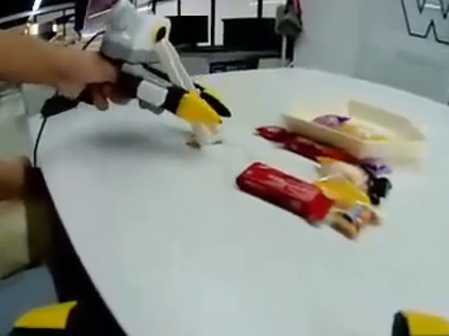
Measuring x from the photo's centre, increasing to the left, is the cream paper tray at (x=405, y=145)'s horizontal error positive or negative? negative
Turning the photo upside down by spinning it 180 degrees, on which side would the cream paper tray at (x=405, y=145) appear, right or left? left
